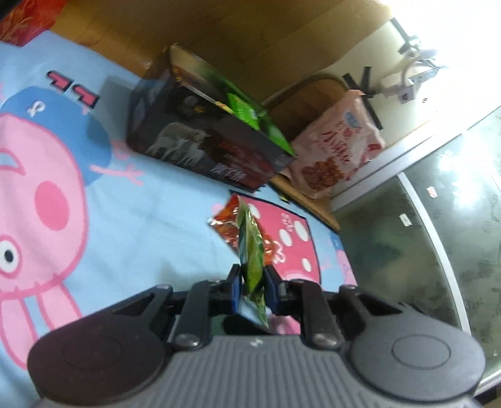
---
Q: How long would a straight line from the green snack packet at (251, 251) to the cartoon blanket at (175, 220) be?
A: 9.1 cm
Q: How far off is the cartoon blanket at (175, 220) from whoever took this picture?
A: 20.2 cm
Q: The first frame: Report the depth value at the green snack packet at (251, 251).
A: 14.6 cm
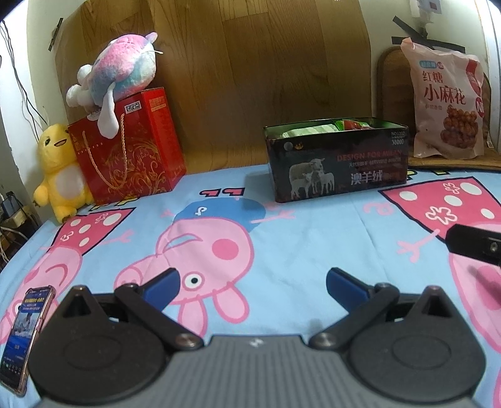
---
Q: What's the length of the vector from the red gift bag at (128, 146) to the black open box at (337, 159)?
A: 35.5 cm
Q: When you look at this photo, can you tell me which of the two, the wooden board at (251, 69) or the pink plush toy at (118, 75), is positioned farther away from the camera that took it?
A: the wooden board
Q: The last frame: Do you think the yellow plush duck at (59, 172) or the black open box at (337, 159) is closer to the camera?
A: the black open box
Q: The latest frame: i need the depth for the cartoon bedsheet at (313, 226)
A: 24.7 cm
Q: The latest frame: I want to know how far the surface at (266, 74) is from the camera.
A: 38.0 cm
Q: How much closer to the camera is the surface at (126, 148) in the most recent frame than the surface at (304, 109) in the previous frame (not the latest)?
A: 6.4 cm
